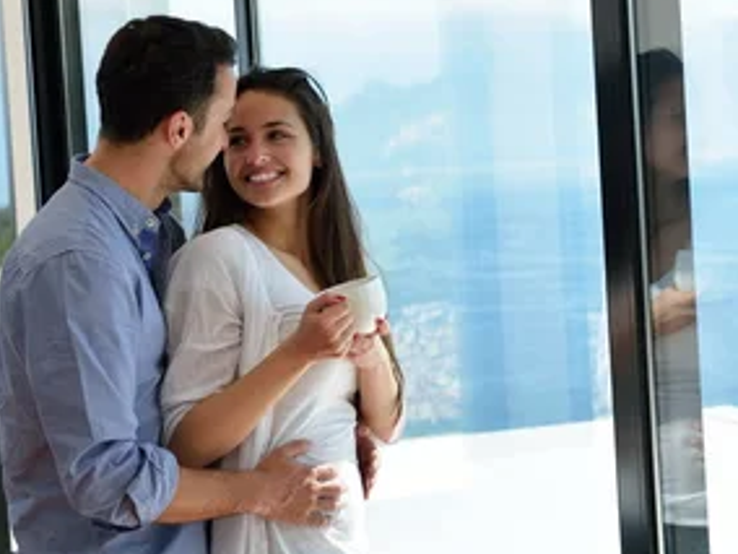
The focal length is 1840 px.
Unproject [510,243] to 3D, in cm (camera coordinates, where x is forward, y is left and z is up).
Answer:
(292, -22, 5)

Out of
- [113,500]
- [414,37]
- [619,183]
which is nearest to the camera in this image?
[113,500]

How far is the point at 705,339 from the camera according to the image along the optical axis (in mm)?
2467

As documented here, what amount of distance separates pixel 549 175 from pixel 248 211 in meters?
0.53

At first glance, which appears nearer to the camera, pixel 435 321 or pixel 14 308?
pixel 14 308

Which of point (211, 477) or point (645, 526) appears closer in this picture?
point (211, 477)

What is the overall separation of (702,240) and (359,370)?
495 mm

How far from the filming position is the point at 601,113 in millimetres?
2618

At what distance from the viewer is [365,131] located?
337 cm

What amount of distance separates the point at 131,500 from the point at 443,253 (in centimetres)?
113

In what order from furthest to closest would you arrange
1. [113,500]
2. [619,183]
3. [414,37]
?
[414,37]
[619,183]
[113,500]

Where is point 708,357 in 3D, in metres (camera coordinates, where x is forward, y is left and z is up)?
(2.47, -0.46, -0.11)

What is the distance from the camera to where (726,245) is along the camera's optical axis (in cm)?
240

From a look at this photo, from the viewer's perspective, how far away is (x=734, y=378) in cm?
242

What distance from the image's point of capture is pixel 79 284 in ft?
7.06

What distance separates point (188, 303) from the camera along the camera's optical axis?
2.29 meters

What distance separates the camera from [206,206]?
252cm

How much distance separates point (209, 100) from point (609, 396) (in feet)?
2.66

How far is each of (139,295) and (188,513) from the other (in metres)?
0.27

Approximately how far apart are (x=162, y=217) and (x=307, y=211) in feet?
0.67

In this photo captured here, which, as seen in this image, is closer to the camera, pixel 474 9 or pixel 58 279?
pixel 58 279

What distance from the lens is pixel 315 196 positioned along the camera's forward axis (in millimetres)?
2490

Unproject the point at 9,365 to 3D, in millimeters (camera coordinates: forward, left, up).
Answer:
(2244, 429, -105)
